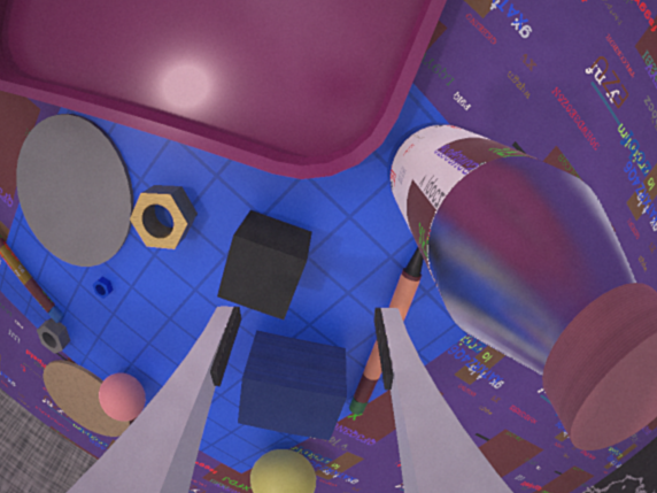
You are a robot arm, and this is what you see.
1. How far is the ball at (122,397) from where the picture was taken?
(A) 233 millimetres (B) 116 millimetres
(A)
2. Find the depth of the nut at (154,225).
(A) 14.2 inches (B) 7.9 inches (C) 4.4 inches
(B)
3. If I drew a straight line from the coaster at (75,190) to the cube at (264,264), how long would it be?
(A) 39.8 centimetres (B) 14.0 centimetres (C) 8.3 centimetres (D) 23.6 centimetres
(B)
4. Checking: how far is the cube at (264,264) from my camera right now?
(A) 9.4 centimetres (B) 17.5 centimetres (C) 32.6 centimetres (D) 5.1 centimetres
(B)
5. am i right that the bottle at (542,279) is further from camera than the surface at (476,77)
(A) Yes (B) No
(B)
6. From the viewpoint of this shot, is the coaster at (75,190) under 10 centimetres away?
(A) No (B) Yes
(A)
